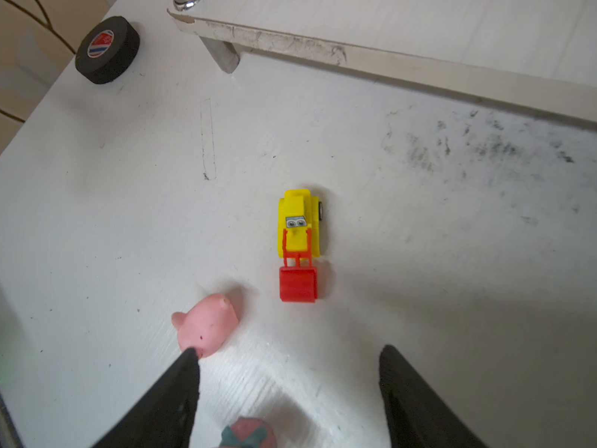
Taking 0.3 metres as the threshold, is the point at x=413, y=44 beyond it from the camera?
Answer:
No.
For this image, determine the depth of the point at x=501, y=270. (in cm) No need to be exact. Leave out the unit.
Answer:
16
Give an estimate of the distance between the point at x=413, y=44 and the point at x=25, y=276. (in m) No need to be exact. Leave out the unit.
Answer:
0.41
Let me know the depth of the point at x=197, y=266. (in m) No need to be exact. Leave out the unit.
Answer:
0.21
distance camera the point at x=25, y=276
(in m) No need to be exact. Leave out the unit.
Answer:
0.26
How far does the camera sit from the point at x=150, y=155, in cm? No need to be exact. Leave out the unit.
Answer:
26
